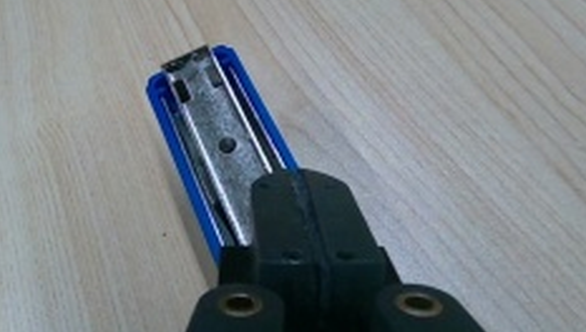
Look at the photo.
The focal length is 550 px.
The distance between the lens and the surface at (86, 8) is 22 cm.
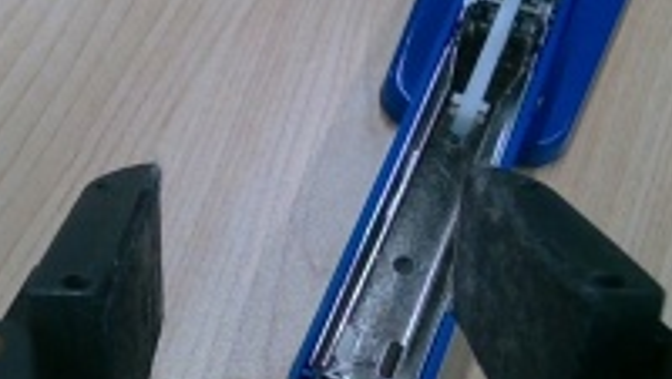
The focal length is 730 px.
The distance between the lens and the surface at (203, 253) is 19 cm.
